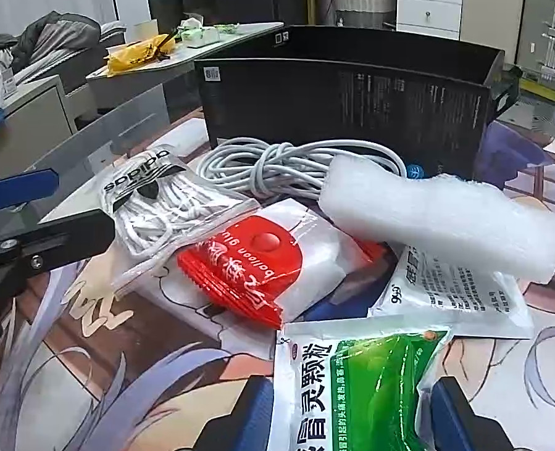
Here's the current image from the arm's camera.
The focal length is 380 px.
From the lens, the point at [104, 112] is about 133.9cm away.
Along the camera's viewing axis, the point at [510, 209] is 11.9cm out.
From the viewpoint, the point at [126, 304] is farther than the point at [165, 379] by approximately 3.5cm.
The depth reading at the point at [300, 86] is 19.9cm.
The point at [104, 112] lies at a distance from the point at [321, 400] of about 150.6cm.
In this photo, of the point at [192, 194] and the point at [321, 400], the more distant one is the point at [192, 194].
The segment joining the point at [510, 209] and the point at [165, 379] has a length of 14.7cm.
